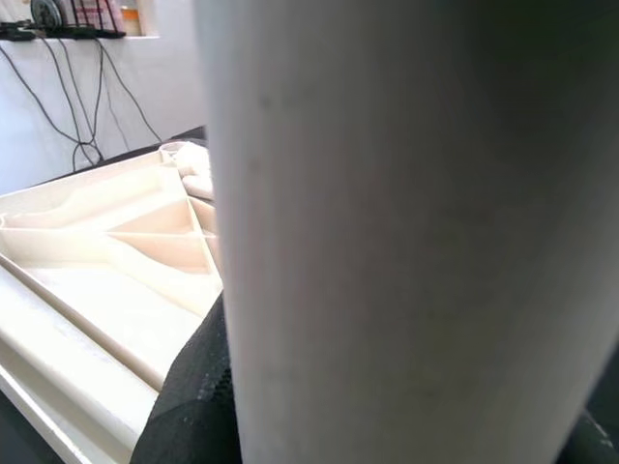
How far back from the lens is pixel x=520, y=236 in mm? A rough figure will do. Just the number.
=> 46
Can you tell how much farther the camera is from pixel x=302, y=414 than from pixel x=461, y=27 in mm? A rough figure will do. Just the number.
=> 21
Estimate depth: the leg near x=406, y=222. Measure in mm. A rough figure will do. Just the number.
=> 47
